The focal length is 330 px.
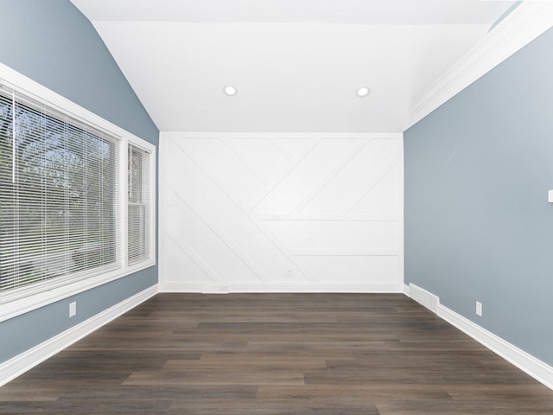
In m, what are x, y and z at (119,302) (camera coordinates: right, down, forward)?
(-1.78, 1.07, 3.72)

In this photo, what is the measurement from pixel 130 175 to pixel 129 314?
1.70 meters

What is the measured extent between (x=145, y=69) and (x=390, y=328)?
3.87m

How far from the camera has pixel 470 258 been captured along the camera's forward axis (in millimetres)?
3121

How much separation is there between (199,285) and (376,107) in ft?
11.6

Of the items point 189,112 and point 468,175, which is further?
point 189,112

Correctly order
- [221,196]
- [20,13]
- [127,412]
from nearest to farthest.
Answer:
[127,412] < [20,13] < [221,196]

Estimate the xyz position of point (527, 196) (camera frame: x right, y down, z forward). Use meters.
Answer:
(1.85, -0.08, 2.41)

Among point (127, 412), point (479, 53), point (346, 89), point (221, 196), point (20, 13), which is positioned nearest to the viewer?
point (127, 412)

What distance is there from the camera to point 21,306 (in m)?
2.32

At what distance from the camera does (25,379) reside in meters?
2.24

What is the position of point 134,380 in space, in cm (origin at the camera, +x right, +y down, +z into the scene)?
(-97, 118, 224)

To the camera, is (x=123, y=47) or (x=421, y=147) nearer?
(x=123, y=47)

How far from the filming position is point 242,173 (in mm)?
4875

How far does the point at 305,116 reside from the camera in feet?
14.8

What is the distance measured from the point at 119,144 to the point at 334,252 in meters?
3.21

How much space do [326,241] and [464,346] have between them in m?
2.34

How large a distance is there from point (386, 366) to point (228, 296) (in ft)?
8.61

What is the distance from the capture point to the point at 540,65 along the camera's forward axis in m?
2.28

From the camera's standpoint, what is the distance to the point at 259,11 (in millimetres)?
3012

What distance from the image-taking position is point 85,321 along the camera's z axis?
306cm

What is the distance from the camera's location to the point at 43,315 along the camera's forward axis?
2564 mm

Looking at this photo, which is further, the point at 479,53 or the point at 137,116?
the point at 137,116
